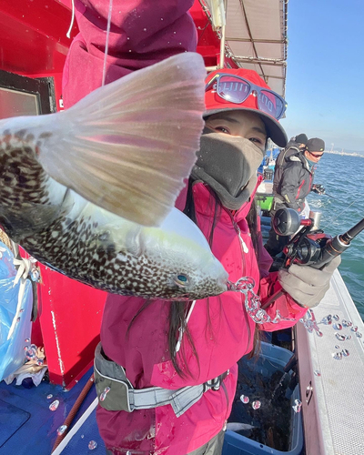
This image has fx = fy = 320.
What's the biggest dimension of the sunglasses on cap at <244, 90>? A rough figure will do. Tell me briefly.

Probably 13 centimeters.

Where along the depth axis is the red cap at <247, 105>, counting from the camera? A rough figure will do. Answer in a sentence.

It's about 48 centimeters away.

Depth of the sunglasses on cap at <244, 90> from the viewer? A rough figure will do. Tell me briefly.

Close to 49 centimeters.

